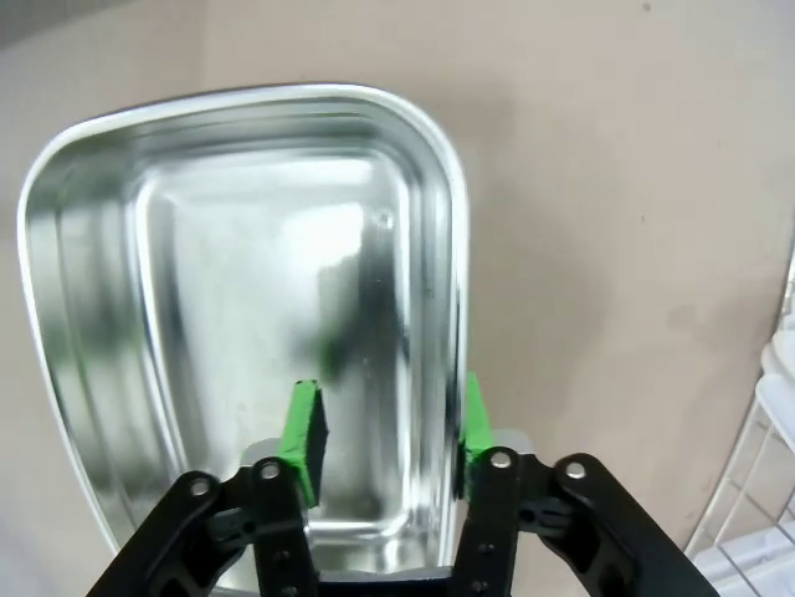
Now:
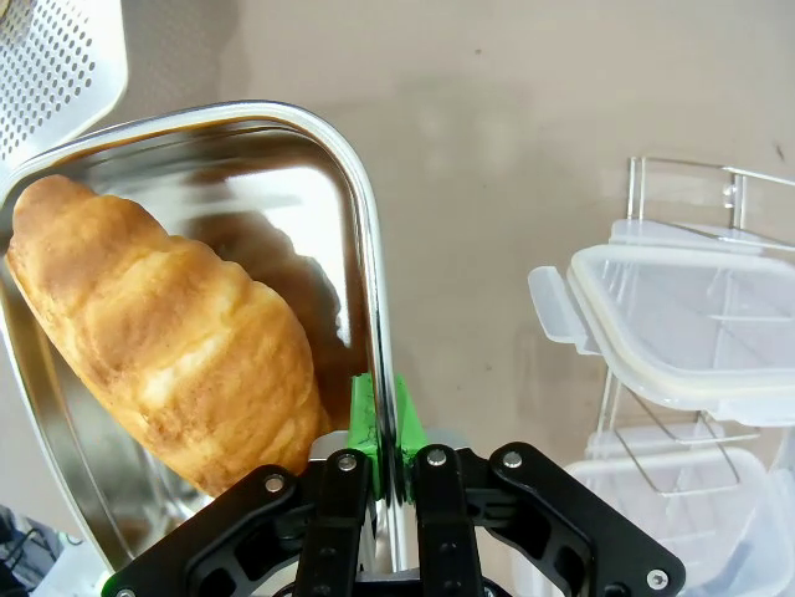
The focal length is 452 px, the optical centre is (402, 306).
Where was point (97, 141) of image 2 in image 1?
moved
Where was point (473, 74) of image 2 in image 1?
[626, 18]
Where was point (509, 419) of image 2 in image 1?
hidden
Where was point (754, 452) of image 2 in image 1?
out of view
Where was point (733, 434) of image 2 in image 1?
out of view
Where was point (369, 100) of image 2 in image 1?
[459, 18]
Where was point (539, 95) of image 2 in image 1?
[707, 73]
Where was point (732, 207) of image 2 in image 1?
out of view
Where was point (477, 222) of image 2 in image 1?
[617, 252]
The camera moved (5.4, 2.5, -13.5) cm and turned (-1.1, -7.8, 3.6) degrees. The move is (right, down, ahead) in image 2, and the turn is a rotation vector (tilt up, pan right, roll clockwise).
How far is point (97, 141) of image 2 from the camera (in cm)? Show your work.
Same point in image 1: it moved, so can't triangulate
Estimated depth ≈ 11.5 cm
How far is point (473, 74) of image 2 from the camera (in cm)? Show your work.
Same point in image 1: (626, 18)
Lens distortion: too large to triangulate
Estimated depth ≈ 25.8 cm
